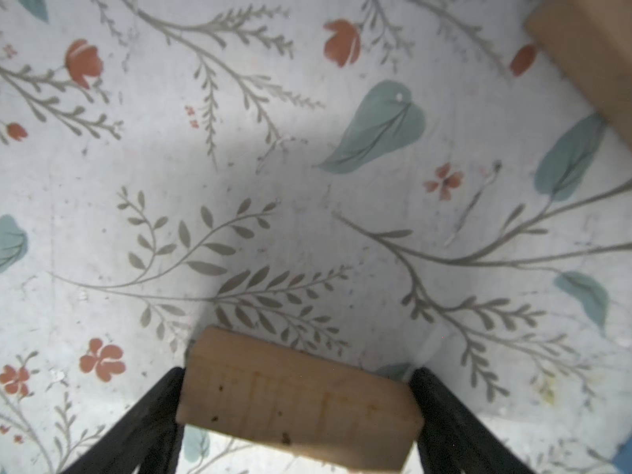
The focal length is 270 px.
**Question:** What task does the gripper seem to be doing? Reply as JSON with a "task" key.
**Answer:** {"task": "gripping a wooden block over a floral-patterned surface"}

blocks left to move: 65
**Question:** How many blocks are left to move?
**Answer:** There are 65 blocks left to move.

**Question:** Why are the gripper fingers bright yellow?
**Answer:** They aren't yellow, the gripper fingers are black.

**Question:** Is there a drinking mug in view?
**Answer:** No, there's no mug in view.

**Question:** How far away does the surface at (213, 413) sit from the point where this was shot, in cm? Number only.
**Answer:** 7.9

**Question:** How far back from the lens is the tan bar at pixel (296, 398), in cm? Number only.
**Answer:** 8.0

